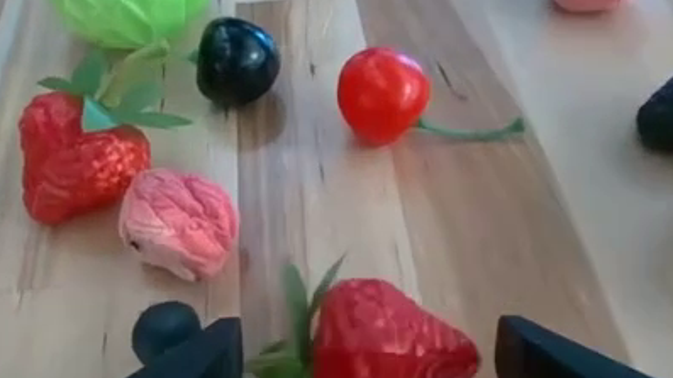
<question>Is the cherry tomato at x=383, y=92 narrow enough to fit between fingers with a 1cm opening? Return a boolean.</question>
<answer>false</answer>
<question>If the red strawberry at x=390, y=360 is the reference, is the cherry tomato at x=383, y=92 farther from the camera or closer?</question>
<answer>farther</answer>
